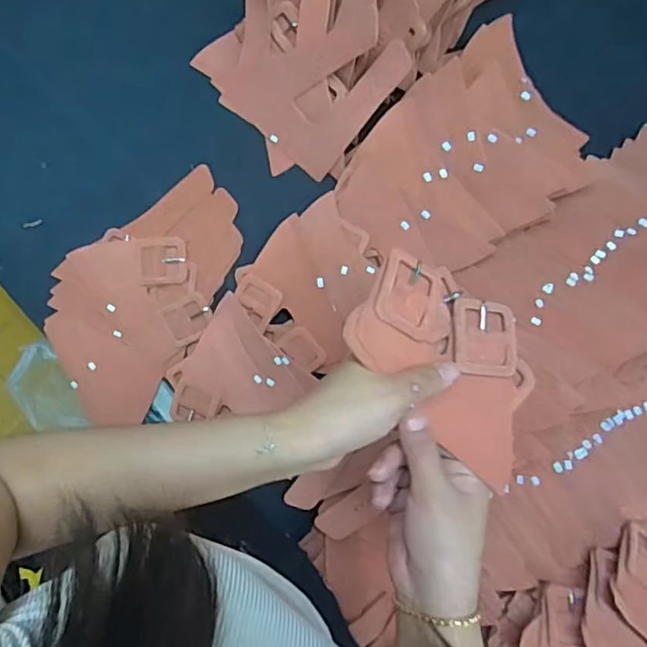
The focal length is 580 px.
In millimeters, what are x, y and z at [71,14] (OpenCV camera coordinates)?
(-270, -330, 576)

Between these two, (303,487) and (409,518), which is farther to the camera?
(303,487)

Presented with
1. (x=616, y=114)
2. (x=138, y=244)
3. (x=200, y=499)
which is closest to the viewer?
(x=200, y=499)

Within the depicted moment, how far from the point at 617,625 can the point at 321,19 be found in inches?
22.28

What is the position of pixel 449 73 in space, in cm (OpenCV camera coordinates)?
(11.1, -23.1, 54.8)

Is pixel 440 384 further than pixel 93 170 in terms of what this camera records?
No

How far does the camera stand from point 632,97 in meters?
0.635

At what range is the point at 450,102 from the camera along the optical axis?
54.7 centimetres

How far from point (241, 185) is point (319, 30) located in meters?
0.174

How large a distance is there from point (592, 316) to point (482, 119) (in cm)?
20.2

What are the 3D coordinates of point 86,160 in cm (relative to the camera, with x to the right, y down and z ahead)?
(-25.8, -17.7, 59.3)

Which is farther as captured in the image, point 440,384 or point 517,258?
point 517,258

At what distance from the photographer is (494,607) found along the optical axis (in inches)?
22.35

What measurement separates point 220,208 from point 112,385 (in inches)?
8.49

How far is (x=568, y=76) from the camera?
62.8cm

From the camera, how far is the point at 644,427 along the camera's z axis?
609 millimetres

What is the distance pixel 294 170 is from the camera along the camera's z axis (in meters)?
0.598

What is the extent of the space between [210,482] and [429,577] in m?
0.146

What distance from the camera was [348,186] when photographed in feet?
1.873

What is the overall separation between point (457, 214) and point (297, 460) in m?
0.313

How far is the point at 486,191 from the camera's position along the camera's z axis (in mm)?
565

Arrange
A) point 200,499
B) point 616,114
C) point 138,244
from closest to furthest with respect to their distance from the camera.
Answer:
point 200,499 → point 138,244 → point 616,114

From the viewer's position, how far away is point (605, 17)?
24.74 inches
